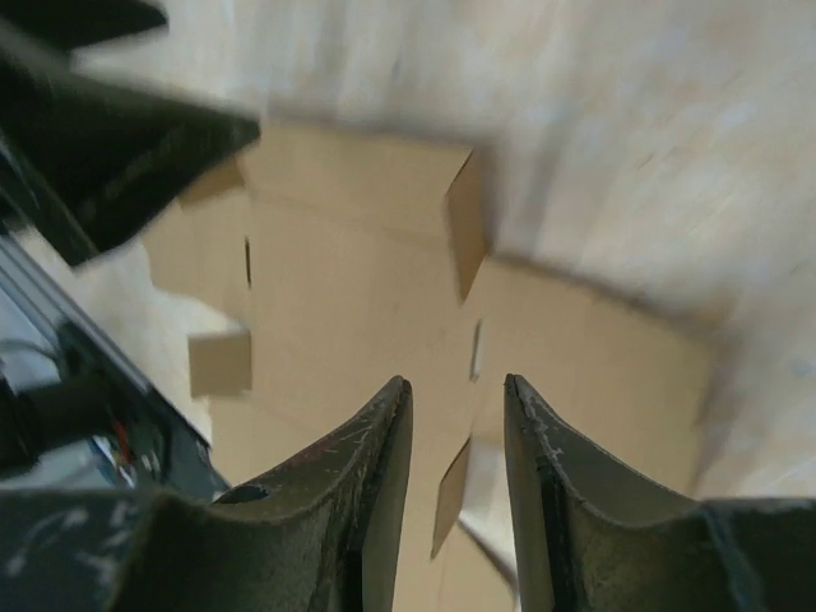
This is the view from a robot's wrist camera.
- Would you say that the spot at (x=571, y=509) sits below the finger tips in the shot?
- yes
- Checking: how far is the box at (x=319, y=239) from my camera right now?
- 31.0 cm
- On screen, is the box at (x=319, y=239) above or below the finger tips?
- above
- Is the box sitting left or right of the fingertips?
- left
